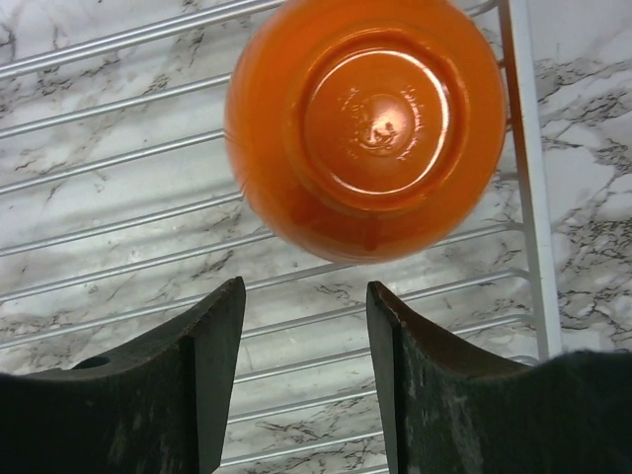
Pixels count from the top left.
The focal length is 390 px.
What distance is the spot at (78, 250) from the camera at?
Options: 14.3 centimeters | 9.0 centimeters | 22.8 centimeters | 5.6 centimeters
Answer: 22.8 centimeters
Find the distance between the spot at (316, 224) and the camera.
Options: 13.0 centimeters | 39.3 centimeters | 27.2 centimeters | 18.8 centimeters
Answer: 13.0 centimeters
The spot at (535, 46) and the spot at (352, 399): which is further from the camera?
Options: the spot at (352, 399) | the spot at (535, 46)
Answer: the spot at (352, 399)
